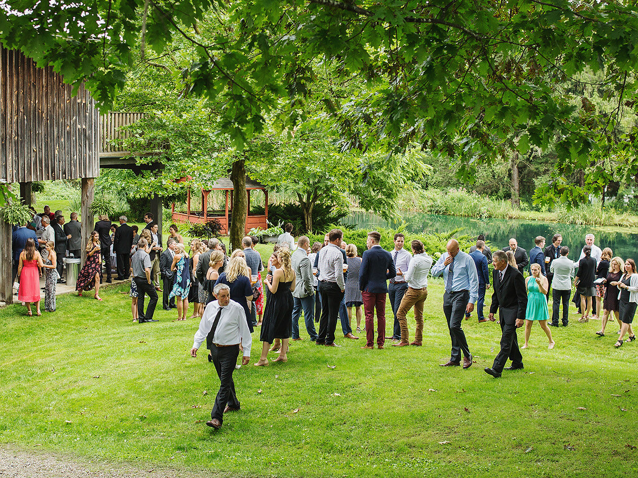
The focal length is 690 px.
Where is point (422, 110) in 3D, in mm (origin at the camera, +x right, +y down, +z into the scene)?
(855, -1067, 5753)

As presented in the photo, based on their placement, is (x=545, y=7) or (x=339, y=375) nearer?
(x=545, y=7)

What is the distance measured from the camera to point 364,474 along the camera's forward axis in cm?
719

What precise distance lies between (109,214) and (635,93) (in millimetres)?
25317

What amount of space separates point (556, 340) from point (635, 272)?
201cm

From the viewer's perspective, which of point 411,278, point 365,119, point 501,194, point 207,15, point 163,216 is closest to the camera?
point 365,119

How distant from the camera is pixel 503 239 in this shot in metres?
36.7

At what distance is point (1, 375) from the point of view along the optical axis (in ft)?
36.7

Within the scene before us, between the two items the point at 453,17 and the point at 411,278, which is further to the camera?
the point at 411,278

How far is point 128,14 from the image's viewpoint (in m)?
4.88

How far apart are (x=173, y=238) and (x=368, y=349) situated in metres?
5.20

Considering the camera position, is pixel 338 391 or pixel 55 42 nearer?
pixel 55 42

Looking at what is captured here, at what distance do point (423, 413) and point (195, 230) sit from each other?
2063 cm

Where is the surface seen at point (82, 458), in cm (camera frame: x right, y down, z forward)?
(-269, 249, 781)

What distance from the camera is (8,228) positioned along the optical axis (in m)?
15.5

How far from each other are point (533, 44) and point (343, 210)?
26.3 meters

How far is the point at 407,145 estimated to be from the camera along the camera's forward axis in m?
9.40

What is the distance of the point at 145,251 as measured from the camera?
14.0 metres

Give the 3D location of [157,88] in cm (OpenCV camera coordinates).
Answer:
(-438, -408, 1837)

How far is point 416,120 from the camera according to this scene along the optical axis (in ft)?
23.9

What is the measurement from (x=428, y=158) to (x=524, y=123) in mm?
36341

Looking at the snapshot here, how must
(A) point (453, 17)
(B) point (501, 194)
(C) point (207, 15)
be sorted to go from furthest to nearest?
(B) point (501, 194) → (C) point (207, 15) → (A) point (453, 17)

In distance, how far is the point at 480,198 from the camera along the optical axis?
48.7 metres
